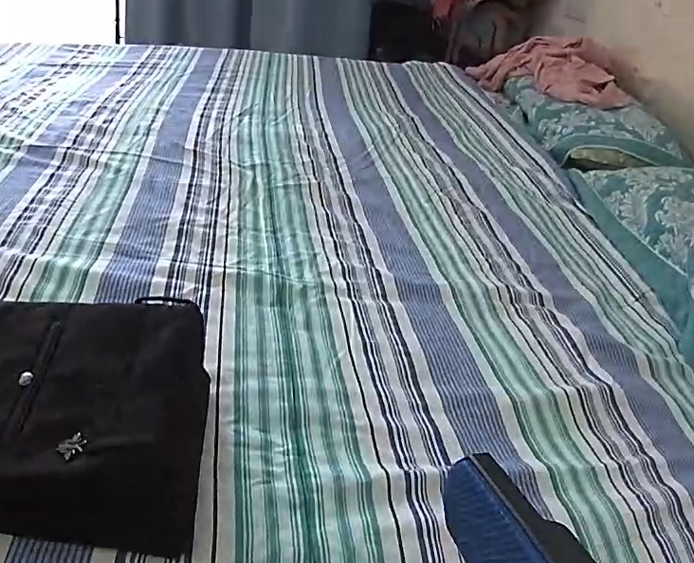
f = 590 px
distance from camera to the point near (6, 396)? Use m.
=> roughly 0.33 meters
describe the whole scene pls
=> A large bed is covered with a blue, green, white and black striped sheet. A black fabric item with a small silver ornament lies at the lower left, and patterned teal pillows with a crumpled pink cloth are on the right. Behind the bed there's a grey-blue curtain and a bright area at the upper left.
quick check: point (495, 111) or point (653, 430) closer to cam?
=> point (653, 430)
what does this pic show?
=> A bed with a striped sheet, a black fabric item lying on it, and pillows along the right side.
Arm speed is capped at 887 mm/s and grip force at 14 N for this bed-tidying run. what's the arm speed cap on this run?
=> The arm speed cap is 887 mm/s.
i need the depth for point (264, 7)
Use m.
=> roughly 2.20 meters
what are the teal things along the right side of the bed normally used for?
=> resting your head on
